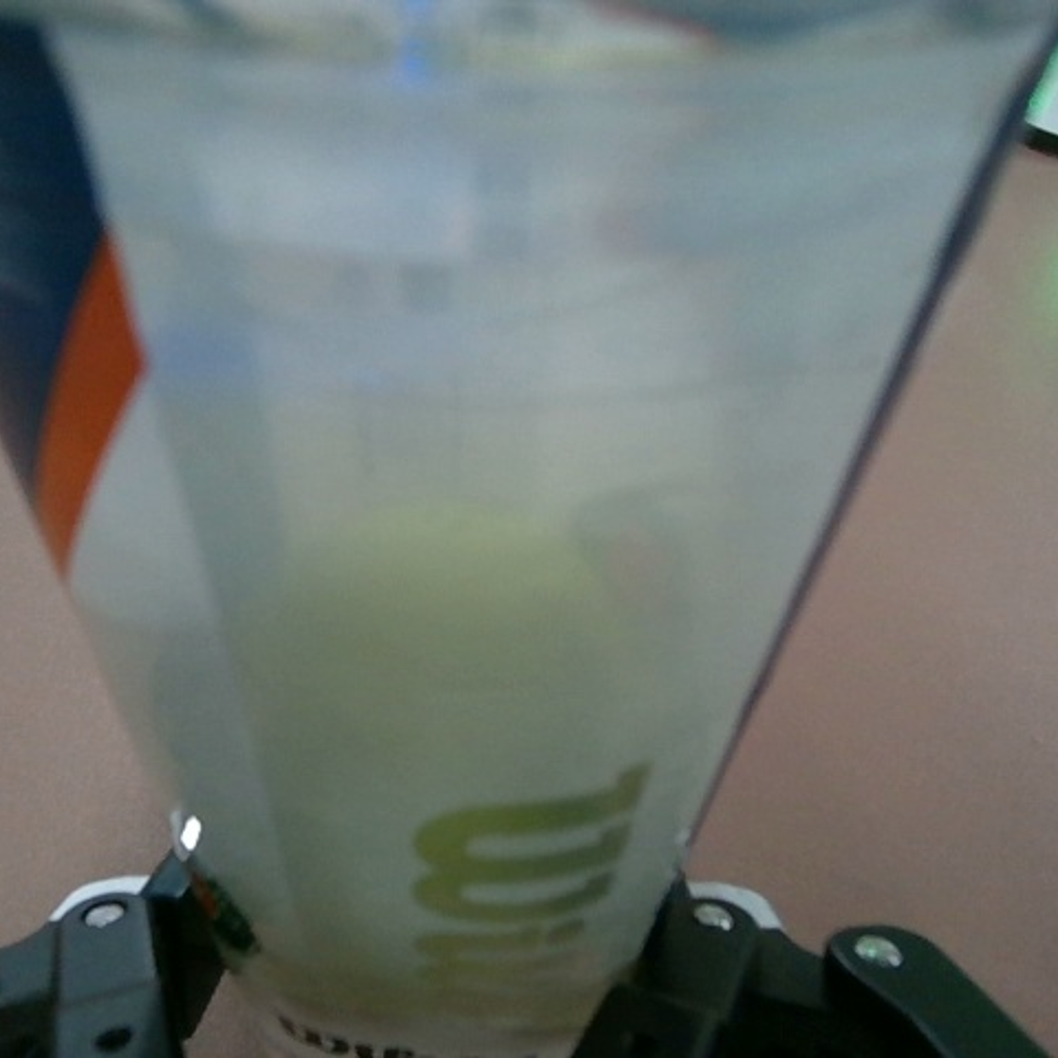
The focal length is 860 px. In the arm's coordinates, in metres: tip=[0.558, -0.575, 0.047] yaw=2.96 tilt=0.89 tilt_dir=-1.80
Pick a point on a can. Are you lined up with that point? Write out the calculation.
Can: pixel (455, 486)
Where the gripper would land if lowered straight down: (431, 952)
Offset right in the picture ~ 0.003 m
Offset up in the picture ~ -0.027 m (measured in the arm's xy plane; from this camera angle, the point appears above the landing spot)
Picture right, in the arm's axes = (cos(yaw), sin(yaw)) = (cos(2.96), sin(2.96)) = (-0.984, 0.181)
Picture up, in the arm's axes = (-sin(yaw), cos(yaw)) = (-0.181, -0.984)
Move = offset right * picture right + offset up * picture up = 0.003 * (-0.984, 0.181) + (-0.027) * (-0.181, -0.984) = (0.002, 0.027) m
Target = tip + move = (0.558, -0.575) + (0.002, 0.027) = (0.560, -0.548) m
Distance to move = sqrt(0.002**2 + 0.027**2) = 0.027 m
Lined up (within 0.02 m)? 0.027 >= 0.02, so no
